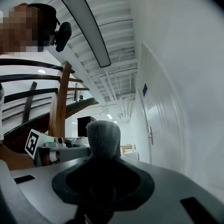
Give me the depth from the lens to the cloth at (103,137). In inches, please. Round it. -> 4 inches
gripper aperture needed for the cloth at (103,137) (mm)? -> 44 millimetres
